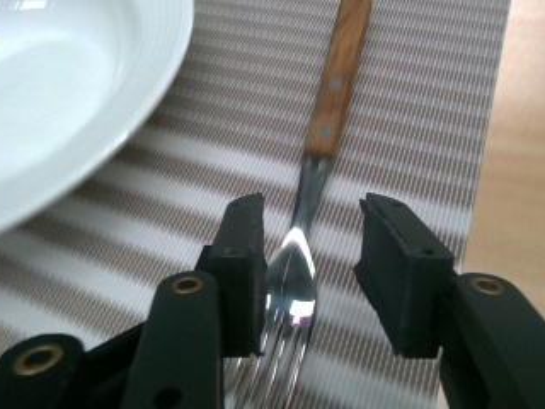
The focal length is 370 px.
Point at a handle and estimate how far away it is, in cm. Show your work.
Location: (334, 89)
Edge pixels: (322, 73), (353, 81)
Apparent size = sqrt((353 - 322)^2 + (81 - 73)^2) = 32 px
True size: about 1.5 cm
Distance = focal length * true size / apparent size = 370 * 1.5 / 32 = 17.3 cm
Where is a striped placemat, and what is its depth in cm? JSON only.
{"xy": [63, 276], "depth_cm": 14.8}
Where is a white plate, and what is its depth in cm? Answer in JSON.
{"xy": [48, 72], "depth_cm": 19.9}
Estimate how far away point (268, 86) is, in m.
0.18
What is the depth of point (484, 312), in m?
0.06
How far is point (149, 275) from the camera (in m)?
0.14
